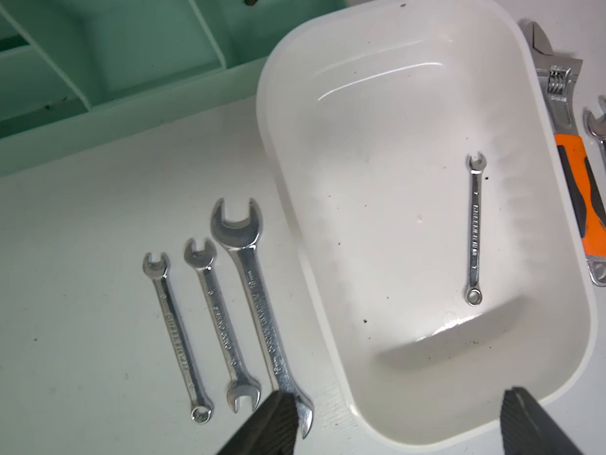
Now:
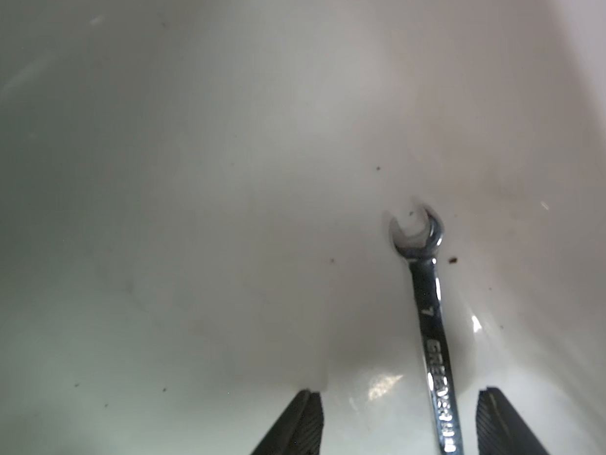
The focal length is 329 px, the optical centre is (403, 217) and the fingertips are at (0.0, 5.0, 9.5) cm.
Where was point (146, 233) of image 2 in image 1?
[381, 142]
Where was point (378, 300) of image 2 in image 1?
[458, 185]
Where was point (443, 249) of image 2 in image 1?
[485, 172]
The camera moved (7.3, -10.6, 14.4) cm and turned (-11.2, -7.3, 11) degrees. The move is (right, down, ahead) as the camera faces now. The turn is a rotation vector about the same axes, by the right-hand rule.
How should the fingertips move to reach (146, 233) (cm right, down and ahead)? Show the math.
Match in image 1: (381, 142)
Lens distortion: small
Corrected for the turn = (381, 142) rotated by (11.2, 7.3, -11) degrees = (402, 73)
Disparity in x = 402 - 146 = 256 px
Pixels from centre = 402 - 403 = -1 px
Depth = (focal length * move right - pixels from centre * move ahead) / disparity = (329 * 7.3 - (-1) * 14.4) / 256 = (2401.7 - (-14.4)) / 256 = 2416.1 / 256 = 9.4 cm
Right of the camera = (x - centre x) * depth / focal length = (146 - 403) * 9.4 / 329 = -7.3 cm
Down from the camera = (y - centre y) * depth / focal length = (233 - 217) * 9.4 / 329 = 0.5 cm
From the fingertips = (right, down, depth) - fingertips = (-7.3, 0.5, 9.4) - (0.0, 5.0, 9.5) = (-7.3, -4.5, -0.1) cm
Would the fingertips close on that exact spot? no
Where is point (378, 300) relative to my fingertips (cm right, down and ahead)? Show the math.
Match in image 1: (458, 185)
Lens distortion: small
Corrected for the turn = (458, 185) rotated by (11.2, 7.3, -11) degrees = (491, 101)
Disparity in y = 101 - 300 = -199 px
Pixels from centre = 101 - 217 = -116 px
Depth = (focal length * move down - pixels from centre * move ahead) / disparity = (329 * (-10.6) - (-116) * 14.4) / (-199) = (-3487.4 - (-1670.4)) / (-199) = -1817 / (-199) = 9.1 cm
Right of the camera ≈ -0.7 cm
Down from the camera ≈ 2.1 cm
From the fingertips = (right, down, depth) - fingertips = (-0.7, 2.1, 9.1) - (0.0, 5.0, 9.5) = (-0.7, -2.9, -0.4) cm
Would the fingertips close on that exact spot? no
